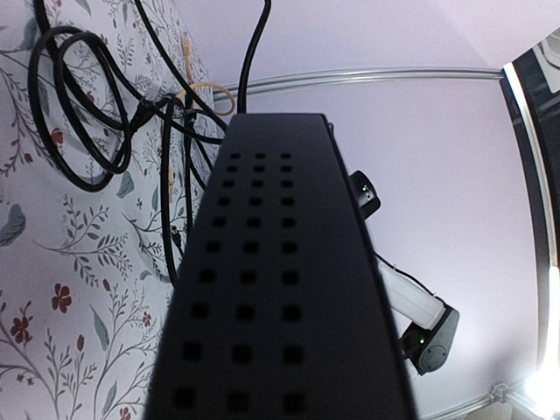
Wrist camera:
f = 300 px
Estimate the depth separation of point (496, 64) relative to point (391, 282).
[A] 25 cm
[B] 15 cm
-> A
Measure how far point (372, 303) and point (486, 67) are from each other.
[A] 106 cm
[B] 179 cm
-> A
How far would I have to move to get from point (493, 233) to point (432, 63) in a straight line?
[A] 53 cm
[B] 31 cm
-> A
At what distance from the camera does point (486, 67) appear?
[A] 131 cm
[B] 73 cm
-> B
Could you estimate how far point (493, 233) is from the camera?
[A] 72 cm
[B] 152 cm
-> A
Is the gap between the camera and point (27, 276) smaller than 20 cm?
[A] No
[B] Yes
-> B
Estimate depth: point (432, 63).
[A] 72 cm
[B] 51 cm
[C] 36 cm
[D] 102 cm
-> A
Estimate, in the real 3D scene, the distance from point (391, 282) to point (27, 276).
[A] 85 cm
[B] 26 cm
[C] 47 cm
-> C
